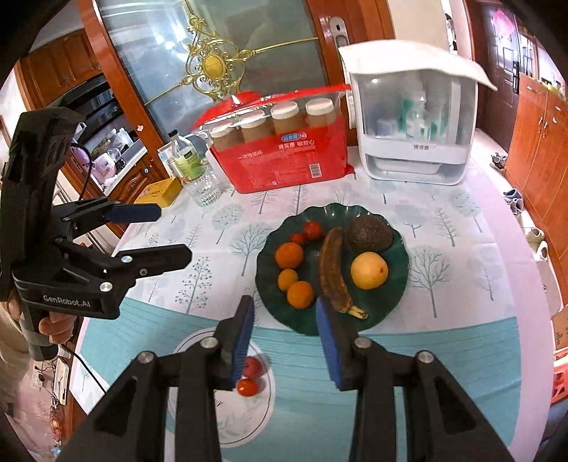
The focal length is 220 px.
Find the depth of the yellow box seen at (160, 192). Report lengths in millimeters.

about 612 millimeters

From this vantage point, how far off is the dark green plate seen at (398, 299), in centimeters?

about 25.6 centimeters

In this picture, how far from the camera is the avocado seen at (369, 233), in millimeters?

about 301 millimeters

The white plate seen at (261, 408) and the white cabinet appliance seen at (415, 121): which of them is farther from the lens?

the white cabinet appliance

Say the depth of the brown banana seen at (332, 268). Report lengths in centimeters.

about 30.0 centimeters

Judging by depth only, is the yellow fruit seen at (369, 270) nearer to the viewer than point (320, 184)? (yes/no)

yes

